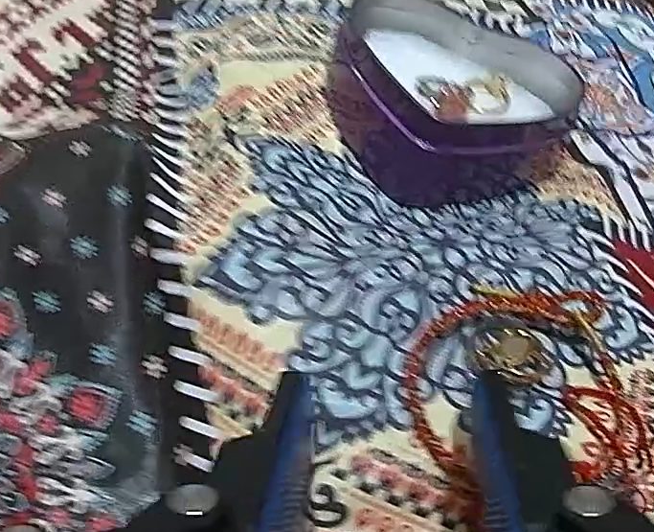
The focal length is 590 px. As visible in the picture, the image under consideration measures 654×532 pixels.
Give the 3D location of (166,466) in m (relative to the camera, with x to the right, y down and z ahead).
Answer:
(-0.045, 0.055, 0.151)

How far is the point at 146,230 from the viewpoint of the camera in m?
0.183

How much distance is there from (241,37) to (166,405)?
159 millimetres

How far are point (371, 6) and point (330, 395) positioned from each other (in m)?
0.161

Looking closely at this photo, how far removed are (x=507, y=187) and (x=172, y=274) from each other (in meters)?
0.117

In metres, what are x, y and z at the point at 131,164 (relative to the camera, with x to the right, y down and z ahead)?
(-0.068, -0.034, 0.193)

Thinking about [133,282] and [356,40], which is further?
[356,40]

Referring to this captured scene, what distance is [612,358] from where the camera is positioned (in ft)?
0.506

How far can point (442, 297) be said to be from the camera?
0.162 m

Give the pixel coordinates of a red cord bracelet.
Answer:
(527, 391)

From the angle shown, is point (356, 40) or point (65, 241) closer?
point (65, 241)

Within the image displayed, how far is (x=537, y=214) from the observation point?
19.3 cm

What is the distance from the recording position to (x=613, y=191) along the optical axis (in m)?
0.217

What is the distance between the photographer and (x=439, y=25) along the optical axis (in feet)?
0.768

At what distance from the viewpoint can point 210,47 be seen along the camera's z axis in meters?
0.242

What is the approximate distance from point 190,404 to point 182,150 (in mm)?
96

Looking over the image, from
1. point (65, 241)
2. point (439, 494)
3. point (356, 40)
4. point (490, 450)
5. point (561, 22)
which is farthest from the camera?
point (561, 22)

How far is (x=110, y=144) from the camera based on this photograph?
19.6 cm
